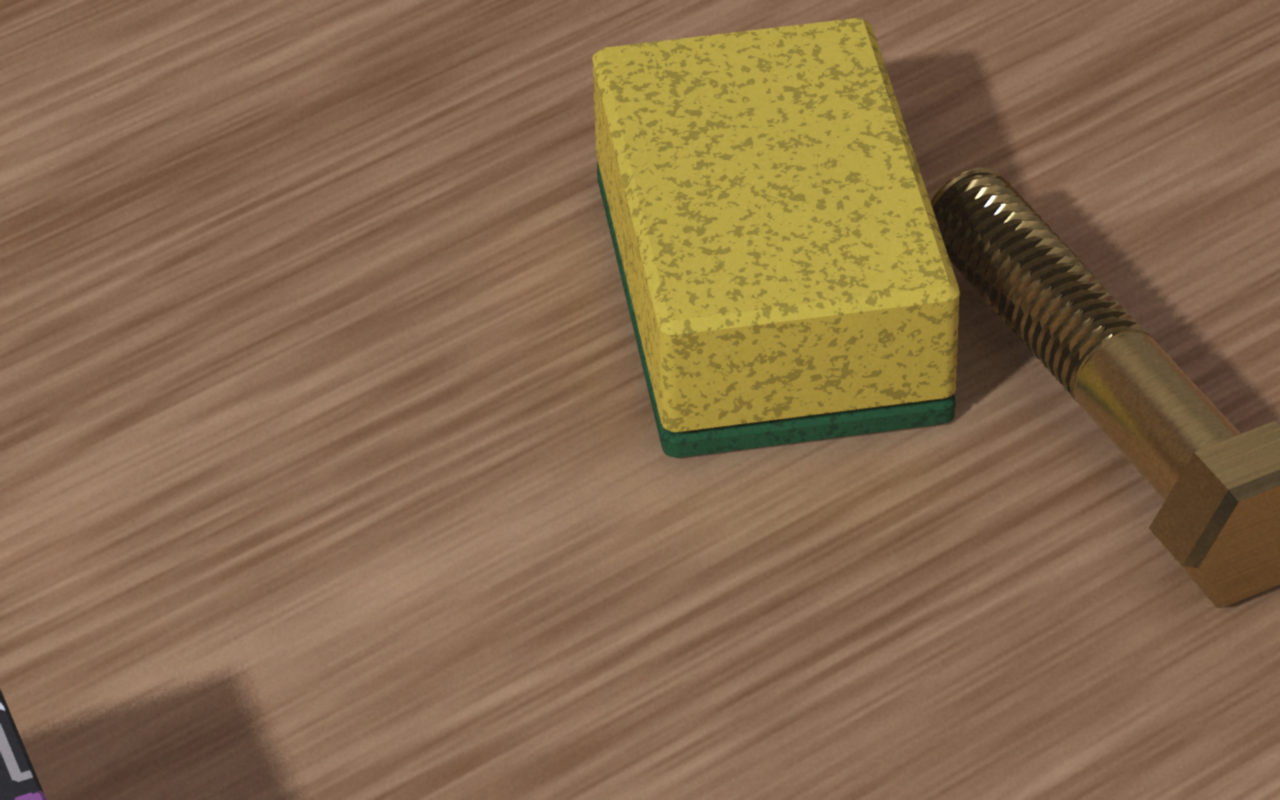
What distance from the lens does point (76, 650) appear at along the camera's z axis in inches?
31.48

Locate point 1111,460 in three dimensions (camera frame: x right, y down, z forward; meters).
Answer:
(0.093, 0.012, 0.831)

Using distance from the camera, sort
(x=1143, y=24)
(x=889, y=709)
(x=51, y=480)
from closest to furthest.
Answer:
(x=889, y=709) < (x=51, y=480) < (x=1143, y=24)

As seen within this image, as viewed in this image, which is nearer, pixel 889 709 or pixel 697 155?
pixel 889 709

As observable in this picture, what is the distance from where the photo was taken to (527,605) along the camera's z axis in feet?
2.643

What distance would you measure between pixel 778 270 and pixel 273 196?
131 millimetres

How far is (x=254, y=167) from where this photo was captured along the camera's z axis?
90.5 centimetres

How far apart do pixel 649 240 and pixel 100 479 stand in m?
0.119

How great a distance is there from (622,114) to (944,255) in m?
0.077

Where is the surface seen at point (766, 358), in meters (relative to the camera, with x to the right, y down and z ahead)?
(0.025, -0.008, 0.819)

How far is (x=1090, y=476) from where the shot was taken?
2.717 ft

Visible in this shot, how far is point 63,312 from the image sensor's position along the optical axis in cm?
87.2

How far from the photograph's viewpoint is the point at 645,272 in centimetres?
82.5

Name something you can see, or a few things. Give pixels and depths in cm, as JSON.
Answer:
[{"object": "sponge", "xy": [774, 238], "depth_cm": 82.9}]

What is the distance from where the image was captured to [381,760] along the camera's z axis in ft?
2.549

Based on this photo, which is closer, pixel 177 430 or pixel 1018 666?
pixel 1018 666

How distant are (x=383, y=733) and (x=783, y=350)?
0.110m

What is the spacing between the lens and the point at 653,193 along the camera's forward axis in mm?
840
